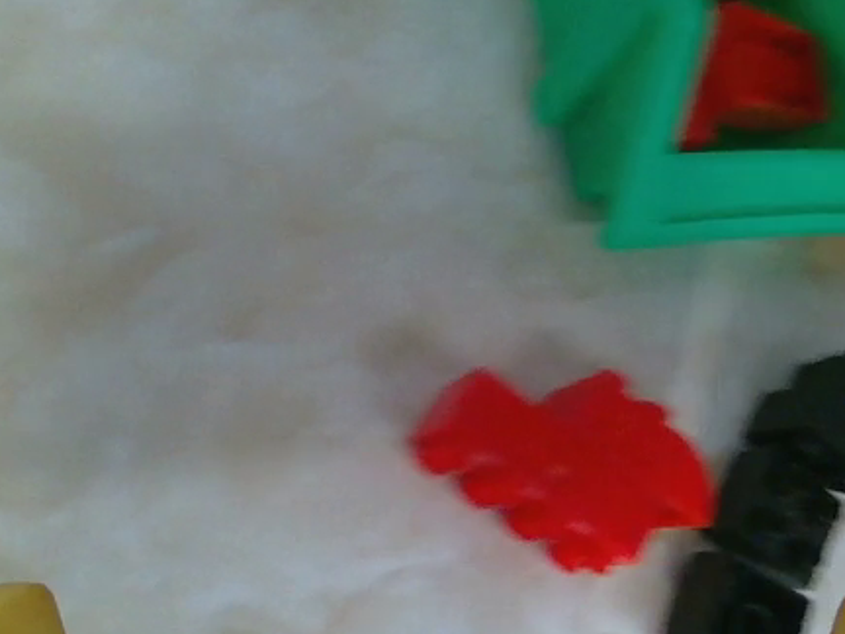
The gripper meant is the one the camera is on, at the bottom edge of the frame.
distance from camera to the red bricks - 19.9 centimetres
lateral gap from the gripper to the red bricks - right by 3.1 centimetres
